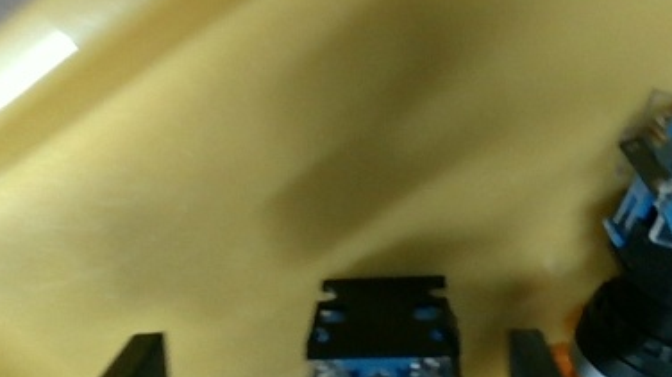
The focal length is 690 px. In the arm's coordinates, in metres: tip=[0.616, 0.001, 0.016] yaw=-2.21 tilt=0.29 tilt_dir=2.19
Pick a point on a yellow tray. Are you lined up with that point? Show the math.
Yellow tray: at (369, 52)
Where the gripper would land: (337, 352)
Error right in the image: about 0.006 m
Error up in the image: about 0.068 m
Image right, in the arm's axes = (cos(yaw), sin(yaw)) = (cos(-2.21), sin(-2.21)) = (-0.597, -0.803)
Image up, in the arm's axes = (-sin(yaw), cos(yaw)) = (0.803, -0.597)
Move = error right * image right + error up * image up = 0.006 * (-0.597, -0.803) + 0.068 * (0.803, -0.597) = (0.051, -0.045) m
New position = tip + move = (0.616, 0.001) + (0.051, -0.045) = (0.667, -0.044) m
Length of the move = sqrt(0.051^2 + (-0.045)^2) = 0.068 m
Lined up (within 0.02 m)? 0.068 >= 0.02, so no
